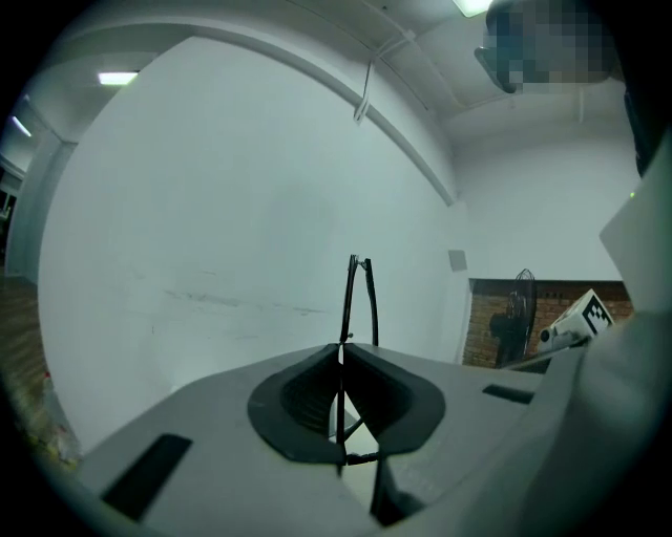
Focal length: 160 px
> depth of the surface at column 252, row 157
41.2 cm.
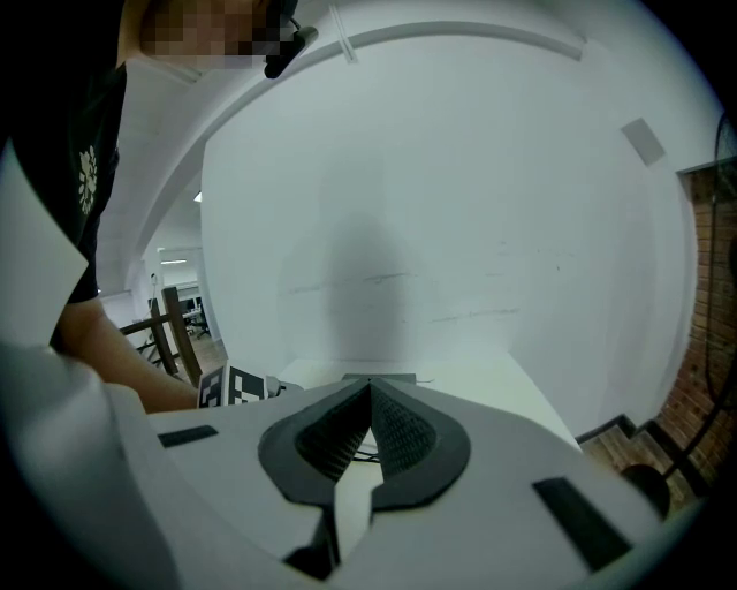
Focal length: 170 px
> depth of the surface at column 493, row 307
46.3 cm.
